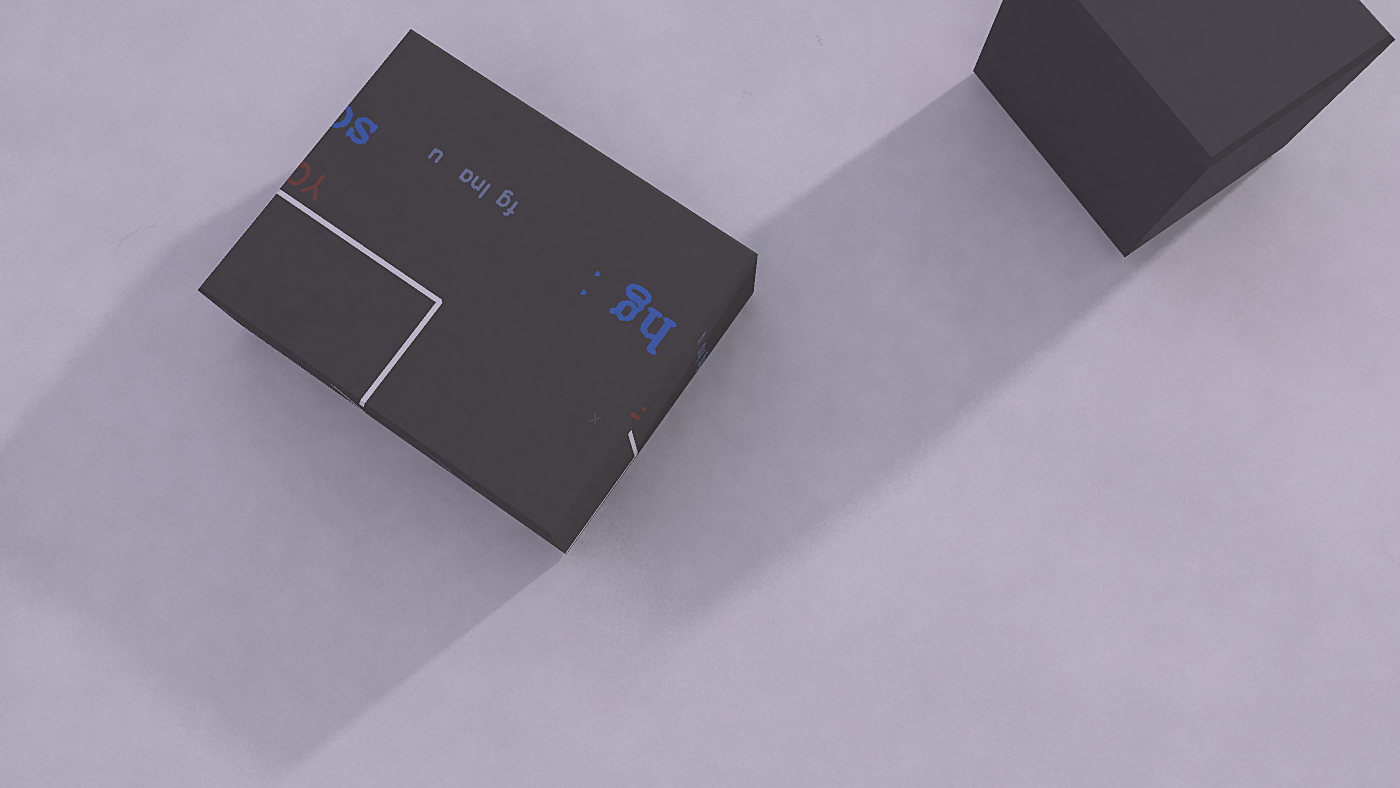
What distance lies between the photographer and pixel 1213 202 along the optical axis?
28.8 cm

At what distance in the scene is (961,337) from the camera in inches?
11.05

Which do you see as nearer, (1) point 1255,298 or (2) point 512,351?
(2) point 512,351

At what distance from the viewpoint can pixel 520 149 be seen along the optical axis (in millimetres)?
263

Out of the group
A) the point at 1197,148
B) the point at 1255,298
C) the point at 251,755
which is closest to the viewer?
the point at 1197,148

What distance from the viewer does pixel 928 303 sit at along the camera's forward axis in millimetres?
283

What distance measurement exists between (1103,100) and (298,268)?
163 mm

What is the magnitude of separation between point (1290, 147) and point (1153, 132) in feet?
0.217

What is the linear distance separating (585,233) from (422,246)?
33mm

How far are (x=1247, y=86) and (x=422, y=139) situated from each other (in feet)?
0.527

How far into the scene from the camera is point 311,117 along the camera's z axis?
29.4 centimetres

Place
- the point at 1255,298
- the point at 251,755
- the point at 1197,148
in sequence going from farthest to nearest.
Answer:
the point at 1255,298 > the point at 251,755 > the point at 1197,148

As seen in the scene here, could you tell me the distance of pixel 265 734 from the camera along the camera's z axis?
262 mm

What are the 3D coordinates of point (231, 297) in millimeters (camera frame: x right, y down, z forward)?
(-93, -19, 256)

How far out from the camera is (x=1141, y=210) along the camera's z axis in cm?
26.5

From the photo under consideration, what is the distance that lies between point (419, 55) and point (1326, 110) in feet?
0.666

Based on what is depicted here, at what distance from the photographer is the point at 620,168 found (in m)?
0.262

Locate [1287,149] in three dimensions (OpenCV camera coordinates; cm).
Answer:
(13.3, -5.5, 29.1)

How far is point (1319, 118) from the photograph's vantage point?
0.292m

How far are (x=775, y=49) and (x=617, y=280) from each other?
0.078 metres

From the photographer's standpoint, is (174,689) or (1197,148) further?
(174,689)

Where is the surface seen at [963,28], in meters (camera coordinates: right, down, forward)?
(0.061, -0.085, 0.298)
